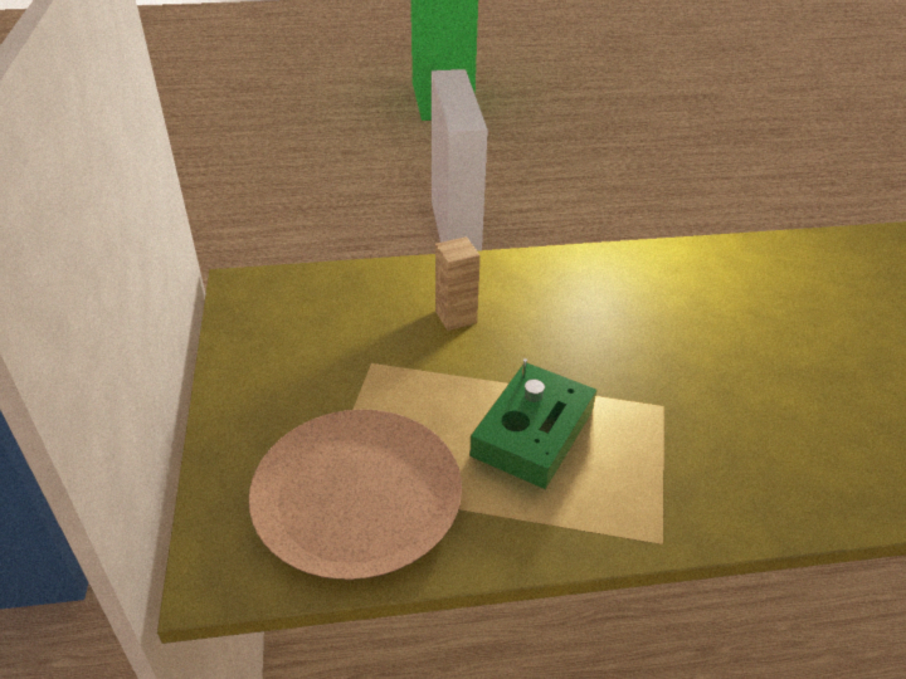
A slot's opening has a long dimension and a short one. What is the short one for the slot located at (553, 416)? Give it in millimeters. 14
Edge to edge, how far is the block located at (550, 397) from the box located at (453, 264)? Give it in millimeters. 154
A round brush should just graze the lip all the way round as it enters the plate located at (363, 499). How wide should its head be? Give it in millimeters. 273
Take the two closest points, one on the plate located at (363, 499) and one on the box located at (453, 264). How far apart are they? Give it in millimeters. 220
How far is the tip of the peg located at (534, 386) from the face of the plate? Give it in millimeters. 19
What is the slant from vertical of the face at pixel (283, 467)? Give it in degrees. 66
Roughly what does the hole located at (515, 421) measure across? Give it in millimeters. 40
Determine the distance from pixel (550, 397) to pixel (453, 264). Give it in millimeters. 257
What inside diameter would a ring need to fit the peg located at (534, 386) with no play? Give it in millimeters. 26
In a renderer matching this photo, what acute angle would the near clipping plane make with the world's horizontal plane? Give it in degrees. 49
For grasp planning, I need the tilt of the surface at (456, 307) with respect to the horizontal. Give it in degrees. 90
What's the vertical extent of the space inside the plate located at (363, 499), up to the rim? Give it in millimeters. 20
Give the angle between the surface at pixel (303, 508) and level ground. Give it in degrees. 0
